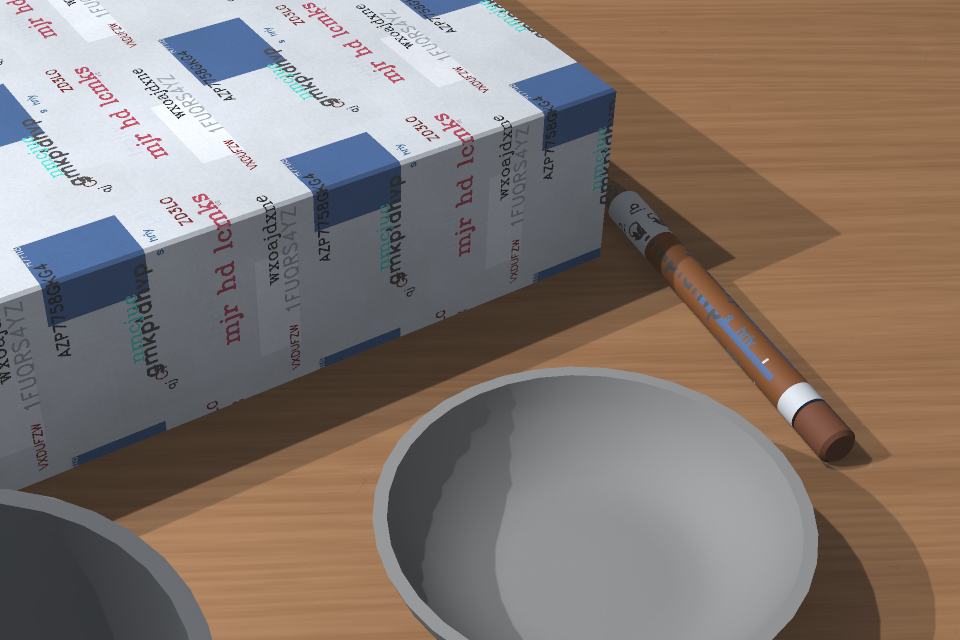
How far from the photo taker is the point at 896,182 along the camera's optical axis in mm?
483

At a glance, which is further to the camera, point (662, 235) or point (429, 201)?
point (662, 235)

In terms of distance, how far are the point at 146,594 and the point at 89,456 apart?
6.05 inches

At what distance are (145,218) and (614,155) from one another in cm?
17.2

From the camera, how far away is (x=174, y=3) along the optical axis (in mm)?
441

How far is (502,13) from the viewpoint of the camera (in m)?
0.44

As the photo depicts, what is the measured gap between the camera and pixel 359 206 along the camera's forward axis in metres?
0.39

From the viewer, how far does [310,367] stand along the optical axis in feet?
1.33

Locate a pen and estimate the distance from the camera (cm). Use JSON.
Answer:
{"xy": [731, 326], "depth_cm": 41.3}

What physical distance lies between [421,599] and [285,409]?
0.275ft

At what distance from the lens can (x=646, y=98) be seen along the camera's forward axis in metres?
0.52

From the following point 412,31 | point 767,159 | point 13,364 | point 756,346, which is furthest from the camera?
point 767,159

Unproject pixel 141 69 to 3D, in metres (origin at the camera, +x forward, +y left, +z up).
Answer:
(0.413, 0.086, 0.064)

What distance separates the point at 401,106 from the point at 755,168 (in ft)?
0.43

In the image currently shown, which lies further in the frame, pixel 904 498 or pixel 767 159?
pixel 767 159

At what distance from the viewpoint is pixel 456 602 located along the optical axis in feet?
1.13

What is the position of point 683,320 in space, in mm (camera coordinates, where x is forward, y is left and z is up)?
(429, -54, 0)

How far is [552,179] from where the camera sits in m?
0.42
